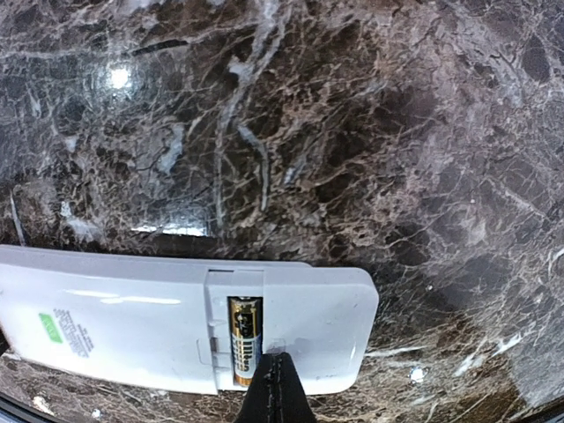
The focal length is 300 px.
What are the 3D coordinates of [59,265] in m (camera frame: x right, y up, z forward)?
(-0.073, -0.018, 0.084)

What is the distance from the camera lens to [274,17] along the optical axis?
0.07 m

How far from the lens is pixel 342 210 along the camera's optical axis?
9.1cm

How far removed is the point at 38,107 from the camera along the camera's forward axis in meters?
0.08

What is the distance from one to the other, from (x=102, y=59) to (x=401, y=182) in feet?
0.33

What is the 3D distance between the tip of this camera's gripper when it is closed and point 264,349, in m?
0.008

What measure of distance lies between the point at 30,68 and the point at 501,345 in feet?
0.79

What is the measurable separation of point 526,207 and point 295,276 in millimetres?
95

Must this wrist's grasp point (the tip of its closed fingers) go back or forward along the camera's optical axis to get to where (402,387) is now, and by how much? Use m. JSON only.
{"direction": "forward", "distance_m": 0.029}

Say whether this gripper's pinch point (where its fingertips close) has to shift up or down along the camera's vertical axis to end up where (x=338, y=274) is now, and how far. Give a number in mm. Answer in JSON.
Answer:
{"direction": "up", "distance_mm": 33}

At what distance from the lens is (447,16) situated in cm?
6.8

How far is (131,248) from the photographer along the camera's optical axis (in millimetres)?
97

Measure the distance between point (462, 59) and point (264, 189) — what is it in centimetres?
7.5

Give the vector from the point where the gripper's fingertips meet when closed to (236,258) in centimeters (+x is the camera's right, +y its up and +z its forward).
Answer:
(-1.2, 3.7, 0.4)

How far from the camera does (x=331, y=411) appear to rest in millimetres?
129

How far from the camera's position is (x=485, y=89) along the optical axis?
0.08 metres

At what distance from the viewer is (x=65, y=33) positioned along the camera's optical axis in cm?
7.0

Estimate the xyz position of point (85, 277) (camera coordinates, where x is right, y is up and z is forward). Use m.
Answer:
(-0.059, -0.021, 0.082)

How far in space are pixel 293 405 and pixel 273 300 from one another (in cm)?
3.1

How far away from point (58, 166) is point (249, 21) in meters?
0.08

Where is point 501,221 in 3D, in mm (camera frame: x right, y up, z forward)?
(86, -4, 92)

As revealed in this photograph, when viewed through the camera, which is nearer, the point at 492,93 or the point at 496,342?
the point at 492,93

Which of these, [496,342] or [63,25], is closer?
[63,25]

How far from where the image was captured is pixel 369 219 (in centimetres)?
9.2
